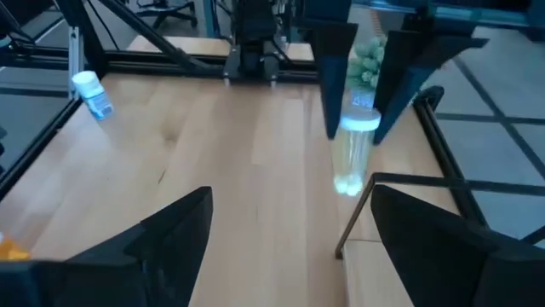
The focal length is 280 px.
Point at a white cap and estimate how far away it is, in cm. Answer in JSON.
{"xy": [360, 119], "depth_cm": 17.2}
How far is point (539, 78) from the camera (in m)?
2.278
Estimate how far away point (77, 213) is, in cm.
40.9
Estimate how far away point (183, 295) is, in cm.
7.9
